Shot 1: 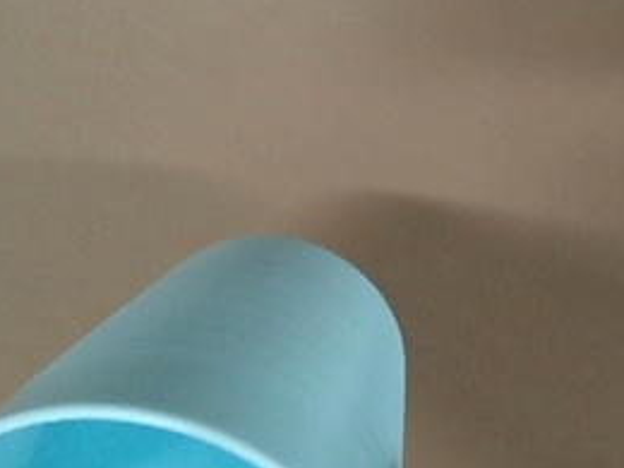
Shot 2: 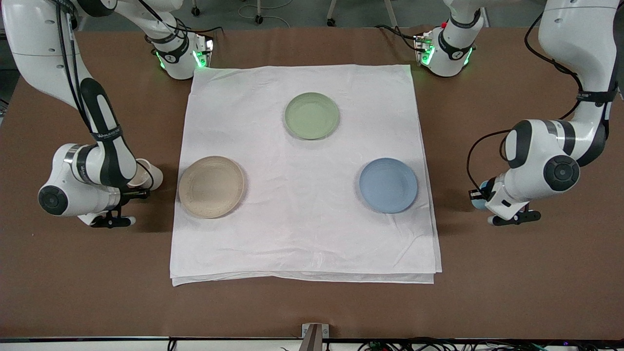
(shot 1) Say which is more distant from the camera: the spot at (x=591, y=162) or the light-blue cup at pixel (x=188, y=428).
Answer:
the spot at (x=591, y=162)
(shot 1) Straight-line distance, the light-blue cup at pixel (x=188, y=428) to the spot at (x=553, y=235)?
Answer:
roughly 151 millimetres
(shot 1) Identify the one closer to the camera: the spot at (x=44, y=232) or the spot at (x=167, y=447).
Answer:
the spot at (x=167, y=447)
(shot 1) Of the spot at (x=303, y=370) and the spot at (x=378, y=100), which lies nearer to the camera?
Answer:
the spot at (x=303, y=370)
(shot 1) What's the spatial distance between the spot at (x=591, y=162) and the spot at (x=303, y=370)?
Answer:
roughly 129 millimetres
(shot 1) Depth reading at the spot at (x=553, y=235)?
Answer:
roughly 248 millimetres
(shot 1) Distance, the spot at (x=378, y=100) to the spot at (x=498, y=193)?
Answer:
roughly 41 millimetres
